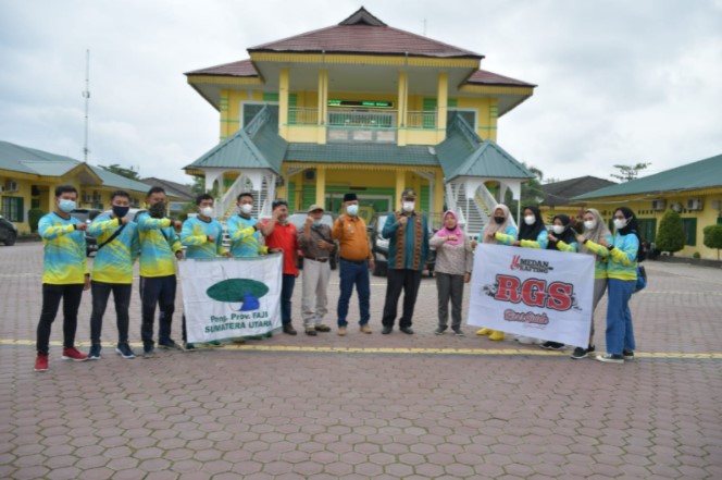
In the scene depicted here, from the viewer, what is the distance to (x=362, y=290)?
7395 mm

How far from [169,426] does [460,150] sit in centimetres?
1793

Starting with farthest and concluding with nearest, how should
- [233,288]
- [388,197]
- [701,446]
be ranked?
[388,197]
[233,288]
[701,446]

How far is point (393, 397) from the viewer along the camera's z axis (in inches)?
187

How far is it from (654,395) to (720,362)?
1.94 metres

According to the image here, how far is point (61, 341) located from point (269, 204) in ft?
45.4

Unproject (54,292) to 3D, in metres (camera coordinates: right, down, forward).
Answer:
(-3.08, 0.53, 5.35)

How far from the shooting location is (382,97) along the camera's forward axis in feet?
80.4

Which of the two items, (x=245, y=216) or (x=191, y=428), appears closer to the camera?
(x=191, y=428)

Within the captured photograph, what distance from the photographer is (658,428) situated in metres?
4.21

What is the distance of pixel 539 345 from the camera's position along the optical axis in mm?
7008

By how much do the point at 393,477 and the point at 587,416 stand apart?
6.64 feet

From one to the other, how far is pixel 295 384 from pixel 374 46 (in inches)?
760

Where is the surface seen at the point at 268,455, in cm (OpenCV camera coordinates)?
(-62, 145, 357)

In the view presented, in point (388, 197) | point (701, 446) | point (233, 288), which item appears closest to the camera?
point (701, 446)

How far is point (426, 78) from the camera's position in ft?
74.1

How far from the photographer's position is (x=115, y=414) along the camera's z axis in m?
4.21

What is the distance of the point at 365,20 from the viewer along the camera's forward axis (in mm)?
25906

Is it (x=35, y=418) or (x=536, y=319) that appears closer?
(x=35, y=418)

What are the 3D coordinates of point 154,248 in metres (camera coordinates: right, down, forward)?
(-2.30, 0.10, 5.93)

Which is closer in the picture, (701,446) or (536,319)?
(701,446)

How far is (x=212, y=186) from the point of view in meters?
19.1

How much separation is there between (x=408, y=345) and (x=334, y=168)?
15.7 metres
